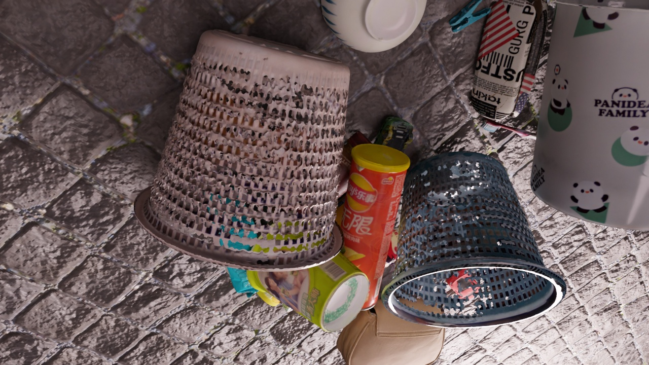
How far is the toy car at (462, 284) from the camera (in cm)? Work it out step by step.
Edges: (453, 274), (473, 298)
Real size across the view: about 6.2 cm
Apparent size = sqrt((473 - 453)^2 + (298 - 274)^2) = 31 px
Focal length: about 470 px
Distance = focal length * real size / apparent size = 470 * 6.2 / 31 = 94.0 cm
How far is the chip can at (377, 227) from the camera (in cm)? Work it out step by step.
Edges: (387, 146), (362, 310)
Real size across the view: about 21.5 cm
Apparent size = sqrt((387 - 362)^2 + (310 - 146)^2) = 166 px
Distance = focal length * real size / apparent size = 470 * 21.5 / 166 = 60.9 cm
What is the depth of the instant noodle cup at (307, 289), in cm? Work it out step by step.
Edges: (261, 298), (366, 277)
Real size across the view: about 13.2 cm
Apparent size = sqrt((366 - 261)^2 + (298 - 277)^2) = 107 px
Distance = focal length * real size / apparent size = 470 * 13.2 / 107 = 58.0 cm
